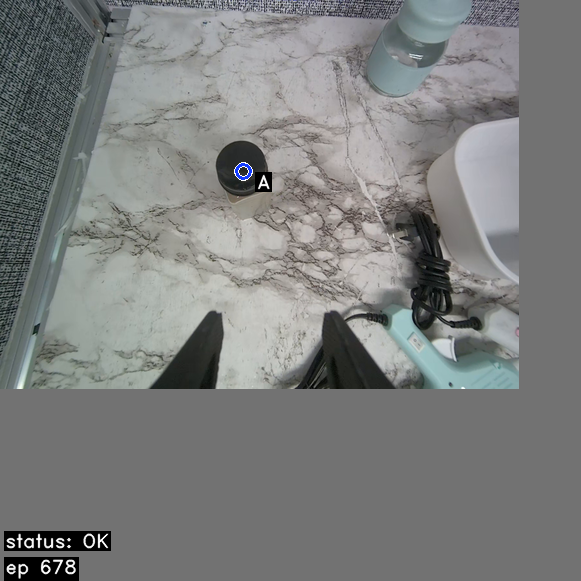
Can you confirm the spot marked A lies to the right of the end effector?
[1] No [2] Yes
[1]
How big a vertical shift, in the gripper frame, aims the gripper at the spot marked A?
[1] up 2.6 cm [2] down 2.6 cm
[1]
